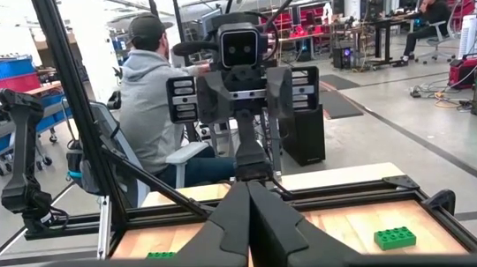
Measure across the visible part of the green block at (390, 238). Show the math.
Actual span ≈ 7.0 cm
Edge pixels: (375, 241), (414, 235)
Span in the image = √((414 − 375)² + (241 − 235)²) = 39 px
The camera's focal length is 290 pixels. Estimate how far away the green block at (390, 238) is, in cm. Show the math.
Distance = focal length × actual span ÷ span in the image = 290 × 7.0 ÷ 39 = 52.1 cm
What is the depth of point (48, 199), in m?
0.771
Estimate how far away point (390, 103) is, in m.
3.757
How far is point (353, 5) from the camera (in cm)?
533.0
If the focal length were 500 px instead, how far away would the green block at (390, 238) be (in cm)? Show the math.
Distance = focal length × actual span ÷ span in the image = 500 × 7.0 ÷ 39 = 89.7 cm
